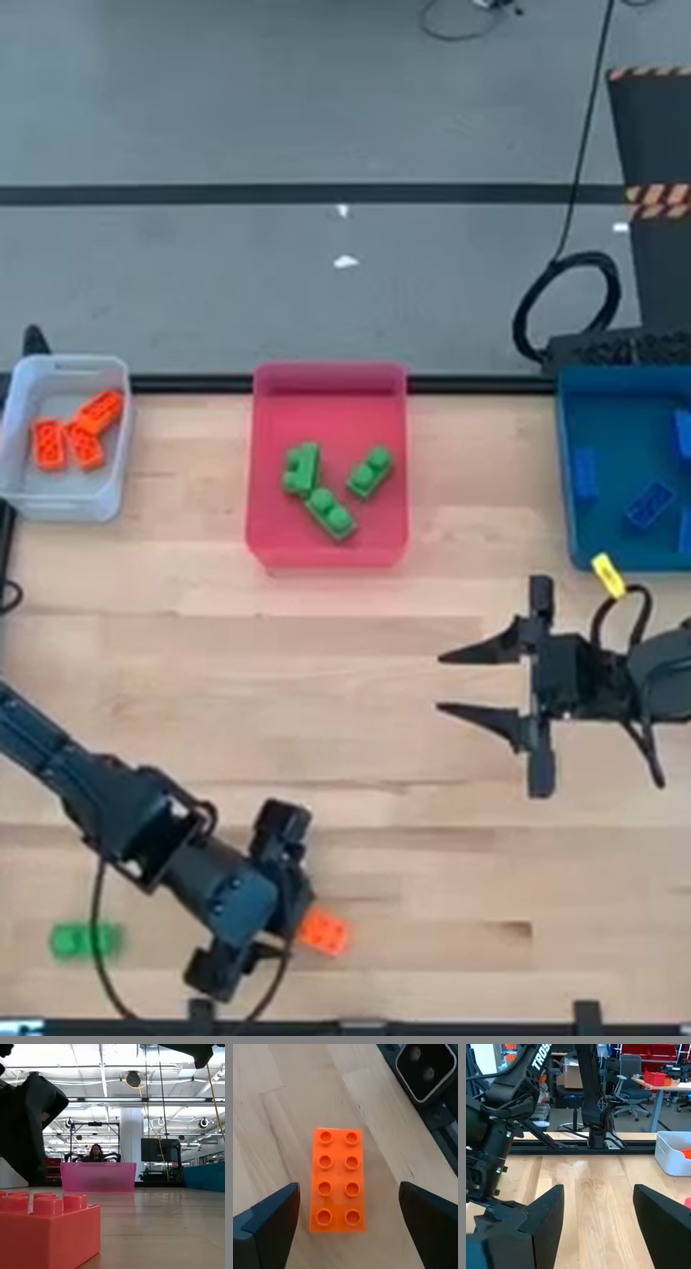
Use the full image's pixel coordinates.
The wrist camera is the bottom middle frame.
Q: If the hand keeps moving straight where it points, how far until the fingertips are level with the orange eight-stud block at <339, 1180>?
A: 1.3 cm
